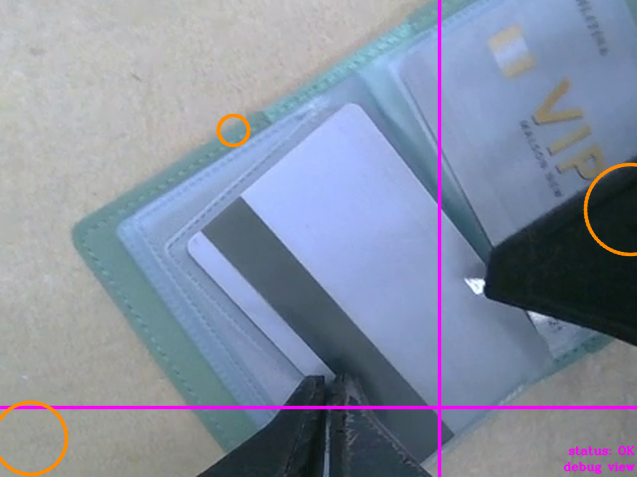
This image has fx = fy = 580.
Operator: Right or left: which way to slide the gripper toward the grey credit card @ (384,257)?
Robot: right
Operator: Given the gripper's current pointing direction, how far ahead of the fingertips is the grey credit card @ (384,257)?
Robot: around 28 mm
